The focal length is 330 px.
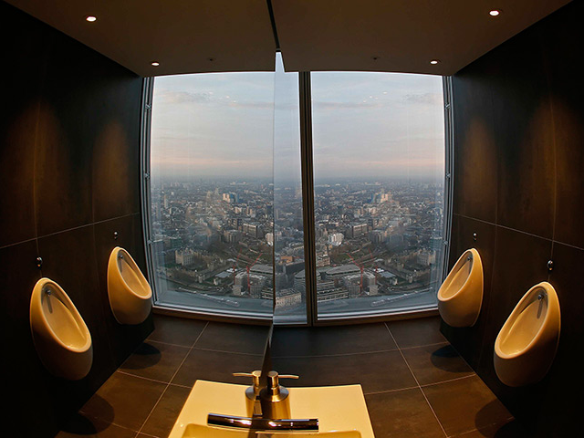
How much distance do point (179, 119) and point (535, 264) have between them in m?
1.99

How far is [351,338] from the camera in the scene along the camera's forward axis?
2.70 metres

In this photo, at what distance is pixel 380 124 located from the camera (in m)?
3.03

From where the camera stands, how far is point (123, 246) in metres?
0.32

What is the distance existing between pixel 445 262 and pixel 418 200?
63 centimetres

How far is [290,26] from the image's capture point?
1667 mm

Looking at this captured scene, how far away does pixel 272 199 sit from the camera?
123cm

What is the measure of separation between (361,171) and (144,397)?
292 cm

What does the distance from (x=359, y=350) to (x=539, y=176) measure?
64.7 inches

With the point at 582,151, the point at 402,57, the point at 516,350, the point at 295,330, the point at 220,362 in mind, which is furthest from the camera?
the point at 295,330

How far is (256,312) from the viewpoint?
0.79m

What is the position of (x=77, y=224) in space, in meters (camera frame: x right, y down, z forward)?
(-0.17, 0.00, 0.26)

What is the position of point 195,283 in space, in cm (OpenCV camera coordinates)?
(-12, 8, 40)

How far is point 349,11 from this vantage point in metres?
1.54

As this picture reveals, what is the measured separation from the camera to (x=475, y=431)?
1643 mm

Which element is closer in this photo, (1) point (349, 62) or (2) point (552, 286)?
(2) point (552, 286)

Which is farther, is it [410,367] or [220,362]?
[410,367]

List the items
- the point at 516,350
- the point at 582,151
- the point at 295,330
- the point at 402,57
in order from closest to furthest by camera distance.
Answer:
the point at 582,151 → the point at 516,350 → the point at 402,57 → the point at 295,330

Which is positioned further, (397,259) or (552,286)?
(397,259)

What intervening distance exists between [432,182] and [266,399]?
2.67 metres

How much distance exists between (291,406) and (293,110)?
2.34 m

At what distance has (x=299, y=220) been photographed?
2.98 metres

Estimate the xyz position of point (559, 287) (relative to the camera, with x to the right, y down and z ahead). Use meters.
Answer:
(1.27, 0.33, 1.55)
